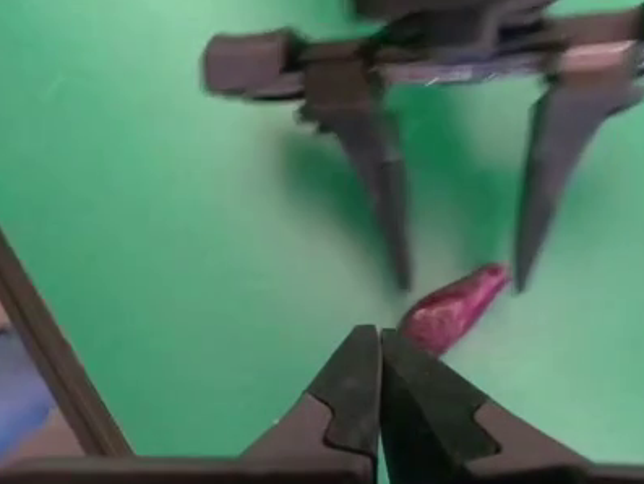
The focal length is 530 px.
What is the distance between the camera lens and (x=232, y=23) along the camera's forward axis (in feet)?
0.939

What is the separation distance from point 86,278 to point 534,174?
212mm

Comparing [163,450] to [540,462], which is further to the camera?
[163,450]

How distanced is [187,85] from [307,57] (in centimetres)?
10.9

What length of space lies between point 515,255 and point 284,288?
10.5 centimetres

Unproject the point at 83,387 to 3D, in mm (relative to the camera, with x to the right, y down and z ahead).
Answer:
(-114, 70, 252)

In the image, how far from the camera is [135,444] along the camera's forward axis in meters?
0.242

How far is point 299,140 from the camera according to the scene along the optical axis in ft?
0.872

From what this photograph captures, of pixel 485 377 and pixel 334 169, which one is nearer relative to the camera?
pixel 485 377

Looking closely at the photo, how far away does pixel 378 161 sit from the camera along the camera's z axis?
0.683 ft

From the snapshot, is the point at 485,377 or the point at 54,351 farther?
the point at 54,351

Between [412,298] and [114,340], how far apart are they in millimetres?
144

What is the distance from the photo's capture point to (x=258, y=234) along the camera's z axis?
10.13 inches

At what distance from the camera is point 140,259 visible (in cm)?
26.2

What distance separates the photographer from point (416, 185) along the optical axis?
0.253 metres

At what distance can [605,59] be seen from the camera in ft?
0.545

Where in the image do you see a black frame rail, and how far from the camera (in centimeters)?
[42, 341], 26.3 centimeters

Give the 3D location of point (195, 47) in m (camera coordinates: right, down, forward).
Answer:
(-0.068, -0.104, 0.286)
